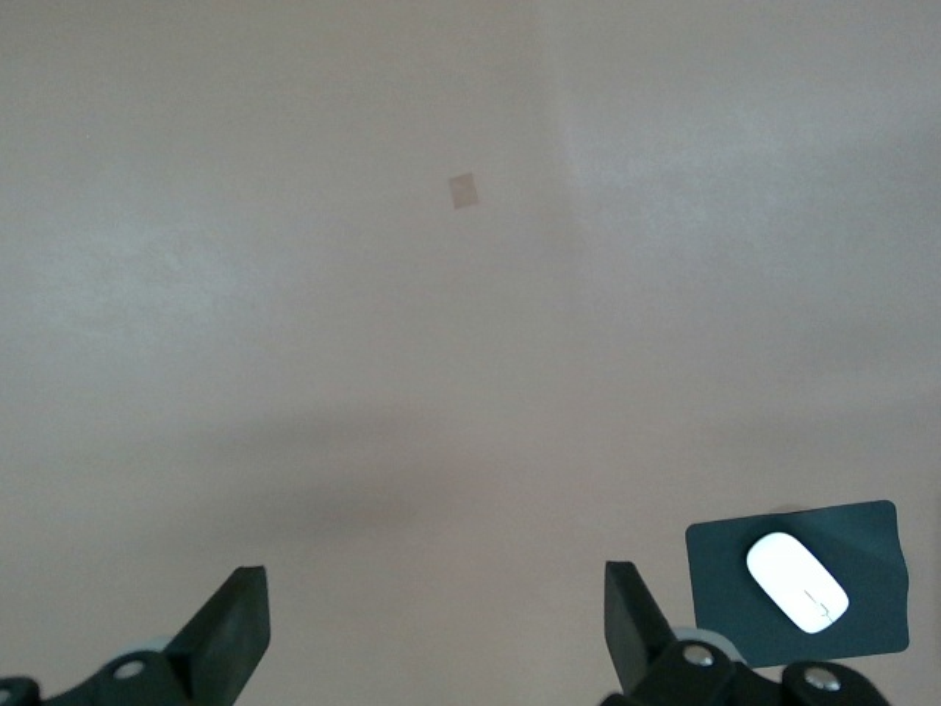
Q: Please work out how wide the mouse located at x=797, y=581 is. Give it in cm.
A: 5.6
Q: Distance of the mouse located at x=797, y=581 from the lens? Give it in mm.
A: 542
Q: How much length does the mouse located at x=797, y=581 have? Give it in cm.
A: 10.9
